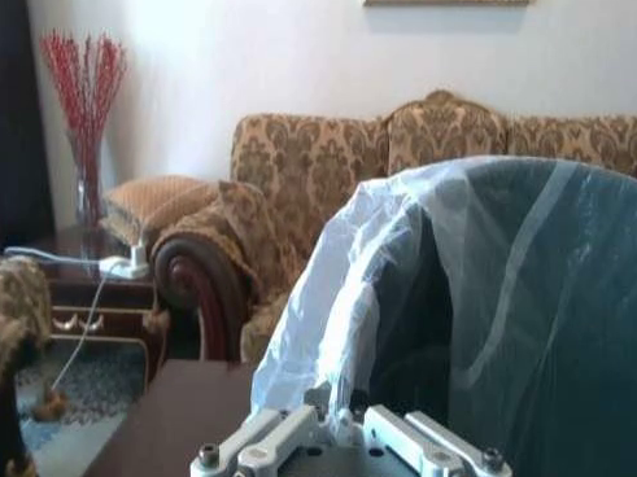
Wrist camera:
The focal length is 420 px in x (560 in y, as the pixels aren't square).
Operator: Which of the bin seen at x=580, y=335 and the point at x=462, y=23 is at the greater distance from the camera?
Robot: The point at x=462, y=23.
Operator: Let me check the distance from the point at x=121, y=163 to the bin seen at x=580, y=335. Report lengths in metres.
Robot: Approx. 2.5m.
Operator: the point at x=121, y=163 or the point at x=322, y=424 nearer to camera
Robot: The point at x=322, y=424.
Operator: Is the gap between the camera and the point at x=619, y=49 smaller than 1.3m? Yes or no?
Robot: No.
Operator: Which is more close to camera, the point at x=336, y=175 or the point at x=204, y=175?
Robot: The point at x=336, y=175.
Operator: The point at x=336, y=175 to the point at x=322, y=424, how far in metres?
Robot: Approx. 1.8m.
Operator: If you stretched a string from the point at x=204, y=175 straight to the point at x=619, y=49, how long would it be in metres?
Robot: Approx. 2.2m.
